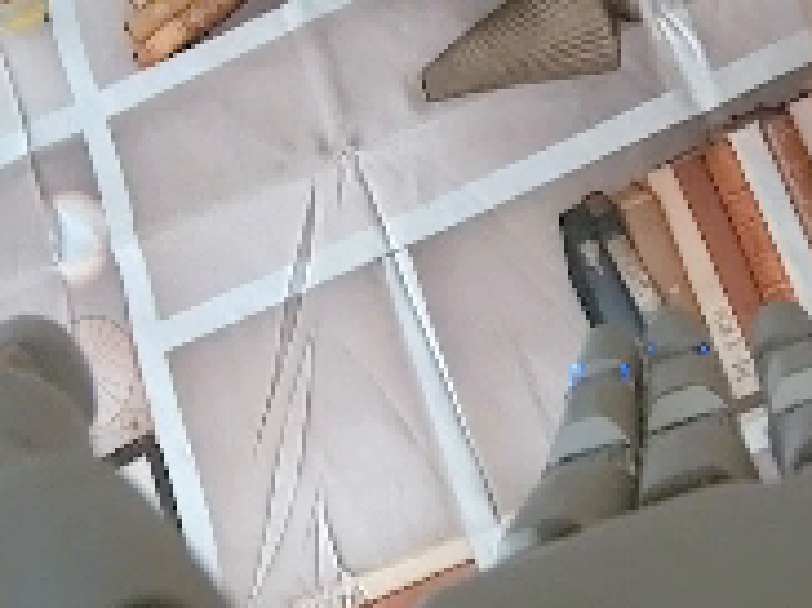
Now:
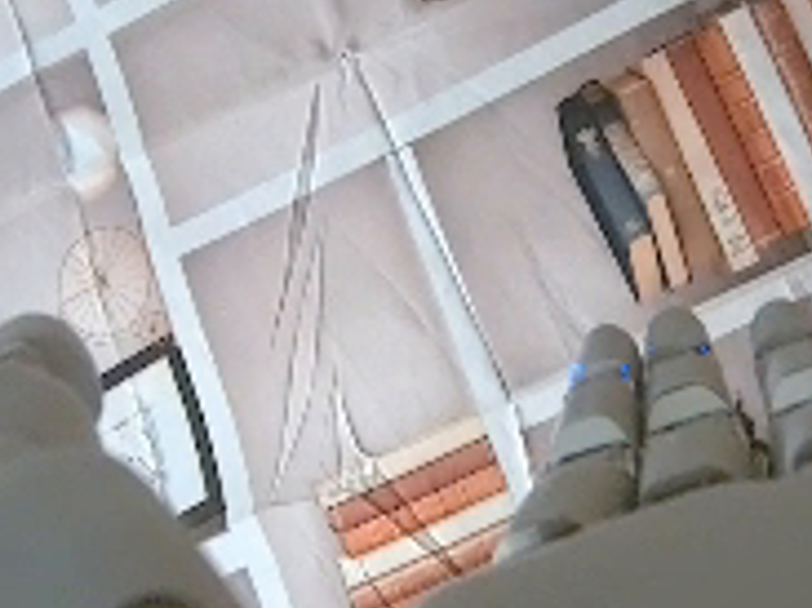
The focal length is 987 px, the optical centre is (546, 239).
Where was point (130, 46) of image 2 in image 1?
[128, 131]
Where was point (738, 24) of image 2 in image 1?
[748, 141]
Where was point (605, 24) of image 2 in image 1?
[612, 134]
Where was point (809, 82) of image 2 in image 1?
out of view
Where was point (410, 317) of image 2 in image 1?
[399, 428]
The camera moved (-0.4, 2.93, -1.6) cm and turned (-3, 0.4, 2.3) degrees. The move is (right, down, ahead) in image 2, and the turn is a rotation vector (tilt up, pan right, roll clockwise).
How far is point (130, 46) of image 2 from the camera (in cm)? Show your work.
In image 1: (128, 131)
Lens distortion: small, but non-square pixels can throw off triangulation
Depth ≈ 62.6 cm
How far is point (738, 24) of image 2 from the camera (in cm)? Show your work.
In image 1: (748, 141)
Lens distortion: small, but non-square pixels can throw off triangulation
Depth ≈ 56.1 cm
